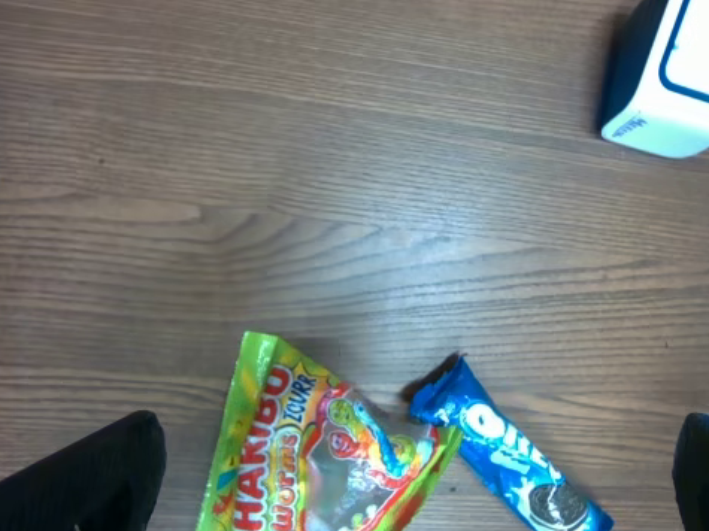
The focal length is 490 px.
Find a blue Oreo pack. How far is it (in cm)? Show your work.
Pixel: (521, 476)
Opposite edges: (486, 485), (532, 443)
Apparent span = sqrt((532 - 486)^2 + (485 - 443)^2) = 62 px
Real span ≈ 4.7 cm
Distance from the camera = focal length * real span / apparent span = 490 * 4.7 / 62 = 37.1 cm
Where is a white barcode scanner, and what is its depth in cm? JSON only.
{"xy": [694, 42], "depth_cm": 34.4}
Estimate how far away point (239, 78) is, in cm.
35.8
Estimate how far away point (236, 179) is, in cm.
35.5
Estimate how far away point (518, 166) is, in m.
0.396
